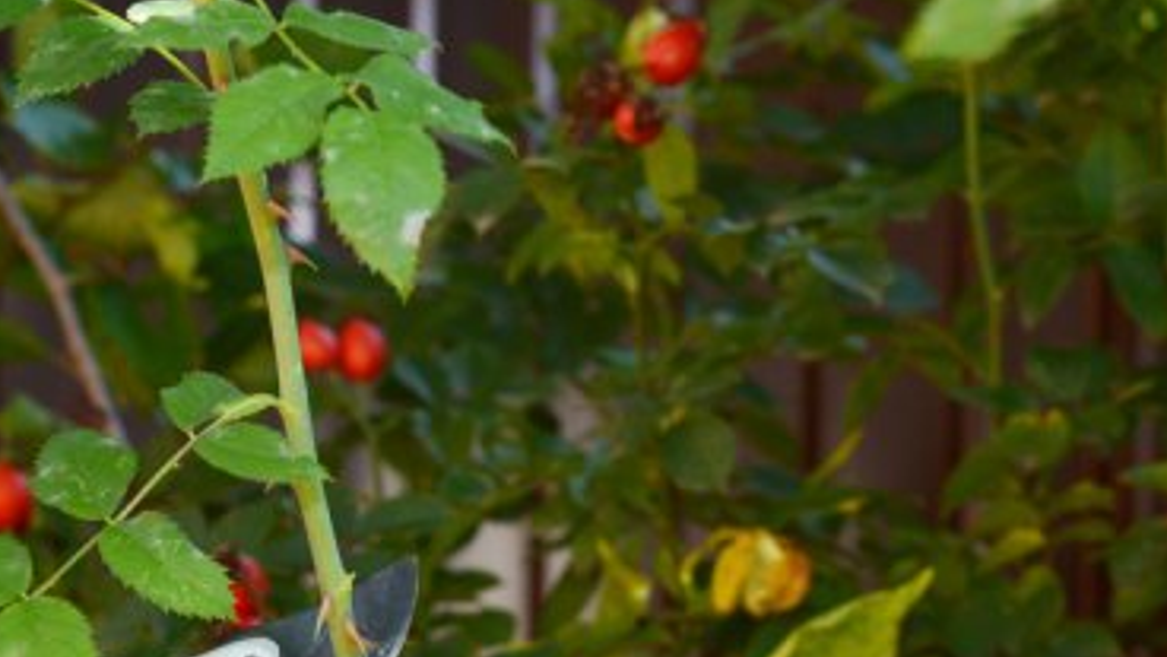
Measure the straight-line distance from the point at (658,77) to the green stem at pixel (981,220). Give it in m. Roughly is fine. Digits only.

0.1

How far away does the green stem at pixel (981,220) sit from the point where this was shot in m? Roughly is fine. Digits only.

1.3

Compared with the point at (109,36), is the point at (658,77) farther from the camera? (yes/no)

yes

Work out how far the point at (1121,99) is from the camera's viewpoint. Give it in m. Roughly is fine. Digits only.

1.2

